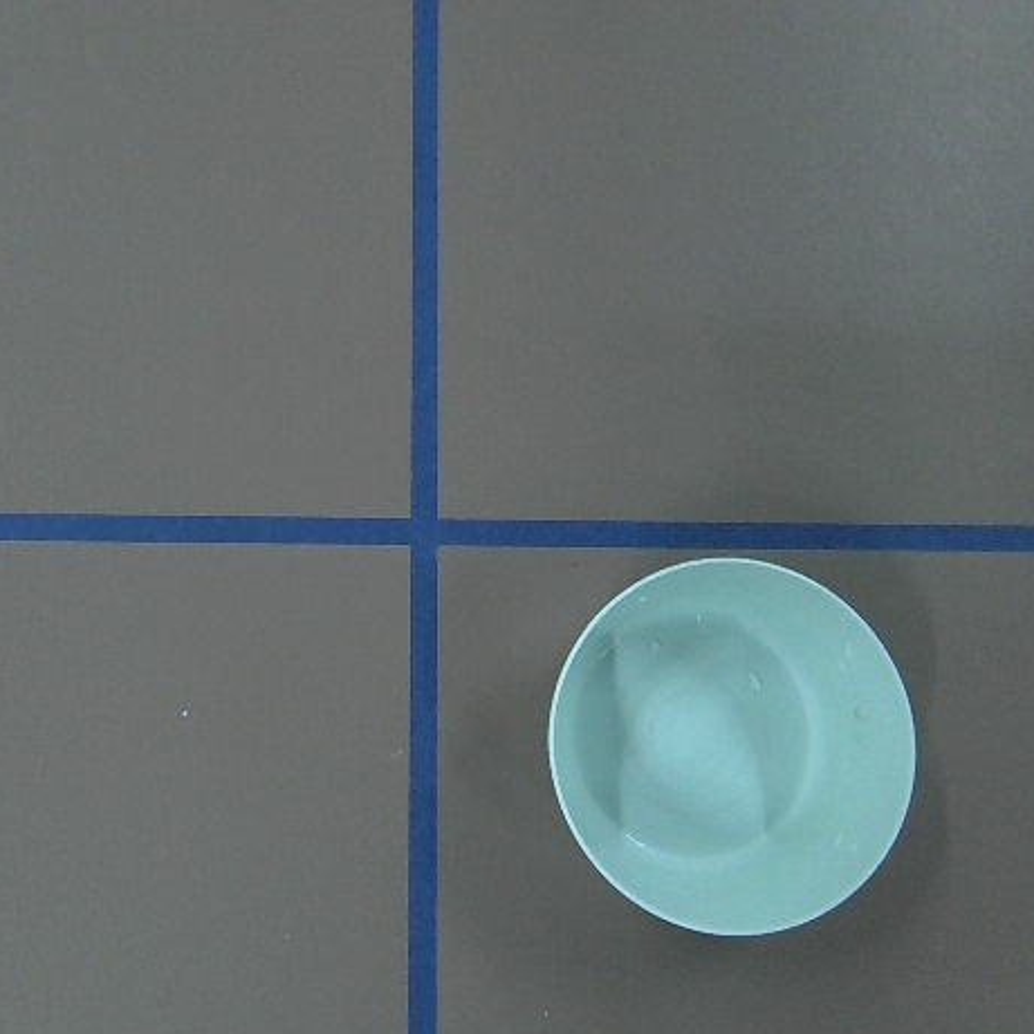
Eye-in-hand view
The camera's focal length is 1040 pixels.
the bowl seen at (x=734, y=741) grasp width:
4.7 inches
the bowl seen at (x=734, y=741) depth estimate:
15.0 inches
